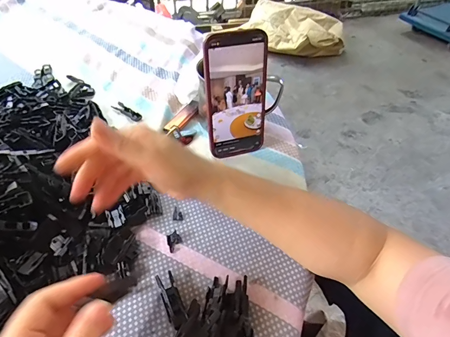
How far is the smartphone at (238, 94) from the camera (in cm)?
40.0
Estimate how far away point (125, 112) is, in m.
0.49
